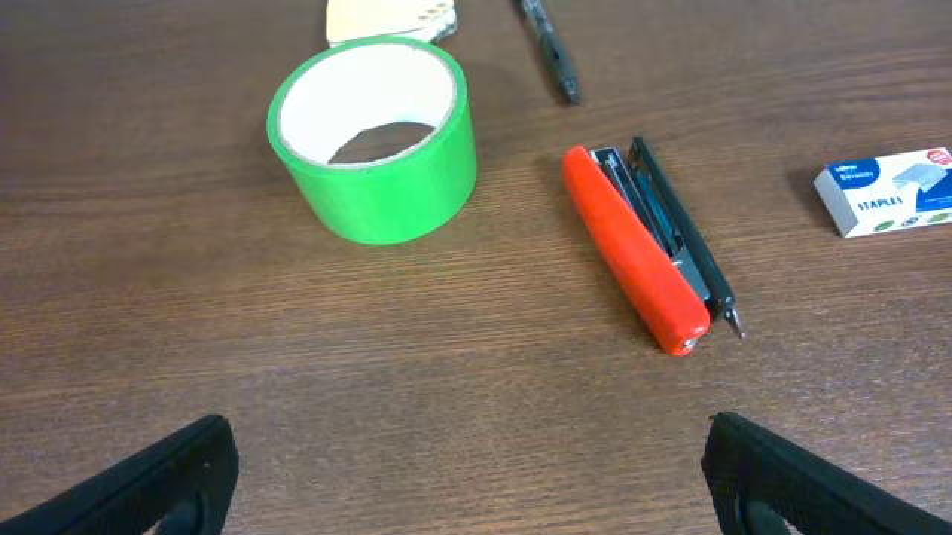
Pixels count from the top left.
1. Report the distance the black pen located at (560,66) lies ahead of the fingertips along the gripper's heading. Round it.
Ignoring sideways offset, the black pen located at (560,66) is ahead of the fingertips along the tool axis by 23 cm.
2. Would the hand remain short of the green tape roll located at (381,80) following a 9 cm forward move along its axis?
Yes.
3. Is the pointing axis of your fingers within 4 cm of the green tape roll located at (381,80)?
No.
4. Tell me whether the black pen located at (560,66) is left or right of the end effector.
Measured against the claw, the black pen located at (560,66) lies right.
